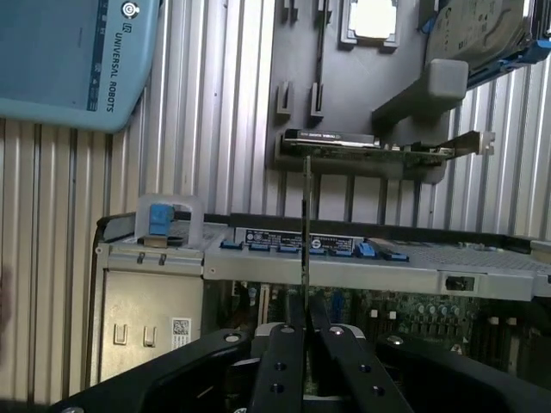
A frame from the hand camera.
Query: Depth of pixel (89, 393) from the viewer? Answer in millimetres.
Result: I'd say 75 mm.
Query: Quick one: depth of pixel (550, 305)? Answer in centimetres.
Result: 34.3 cm, roughly.
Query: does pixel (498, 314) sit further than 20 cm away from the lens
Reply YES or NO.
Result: YES.
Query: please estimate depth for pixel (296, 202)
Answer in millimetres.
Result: Its depth is about 393 mm.
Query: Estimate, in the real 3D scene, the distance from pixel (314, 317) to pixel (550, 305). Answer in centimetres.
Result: Approximately 35.0 cm.
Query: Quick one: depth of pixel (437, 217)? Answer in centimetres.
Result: Close to 40.0 cm.
